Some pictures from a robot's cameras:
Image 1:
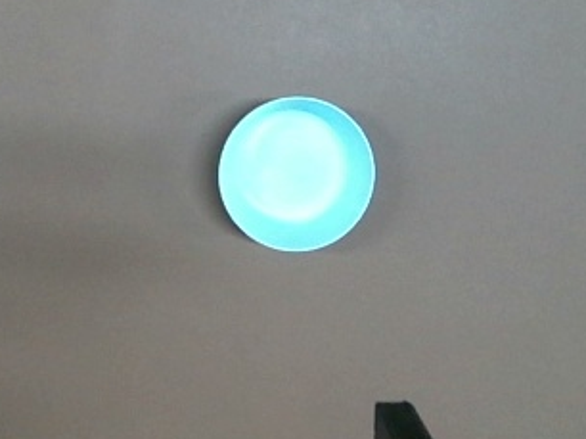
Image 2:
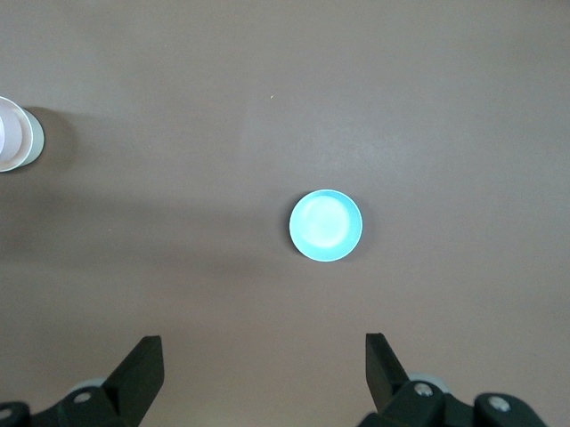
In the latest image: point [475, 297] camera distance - 24.8 inches
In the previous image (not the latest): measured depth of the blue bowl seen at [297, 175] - 24.1 inches
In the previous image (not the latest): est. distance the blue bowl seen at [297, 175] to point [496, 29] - 7.9 inches
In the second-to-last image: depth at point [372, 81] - 24.0 inches
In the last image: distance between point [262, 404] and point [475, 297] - 17.7 inches
